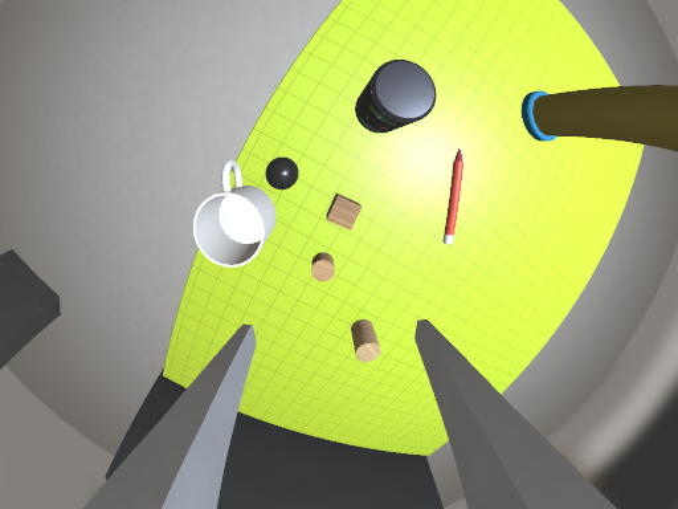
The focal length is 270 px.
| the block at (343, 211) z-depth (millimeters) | 339 |
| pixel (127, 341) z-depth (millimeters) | 1413 |
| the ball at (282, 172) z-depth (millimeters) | 309 |
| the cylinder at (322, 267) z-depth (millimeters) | 366 |
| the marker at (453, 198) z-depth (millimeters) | 363 |
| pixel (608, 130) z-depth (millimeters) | 185 |
